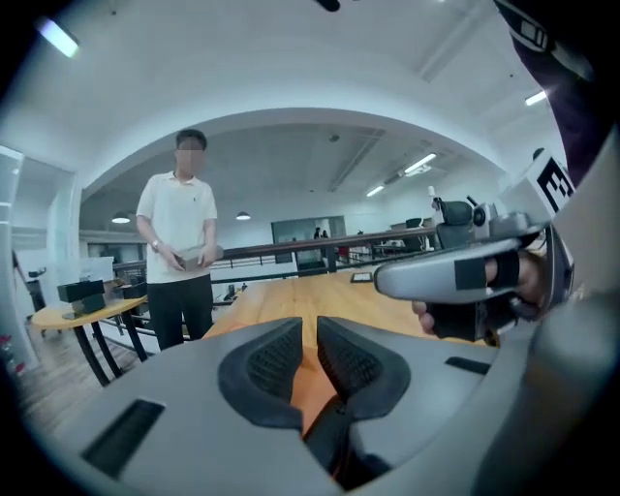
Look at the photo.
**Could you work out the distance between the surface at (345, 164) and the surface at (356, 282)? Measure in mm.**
5349 mm

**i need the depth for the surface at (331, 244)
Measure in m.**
1.21 m

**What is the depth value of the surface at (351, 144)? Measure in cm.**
380 cm

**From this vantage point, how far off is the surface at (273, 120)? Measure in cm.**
124 cm

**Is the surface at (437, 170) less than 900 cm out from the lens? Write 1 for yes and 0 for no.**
1

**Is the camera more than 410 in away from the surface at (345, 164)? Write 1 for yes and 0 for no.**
0

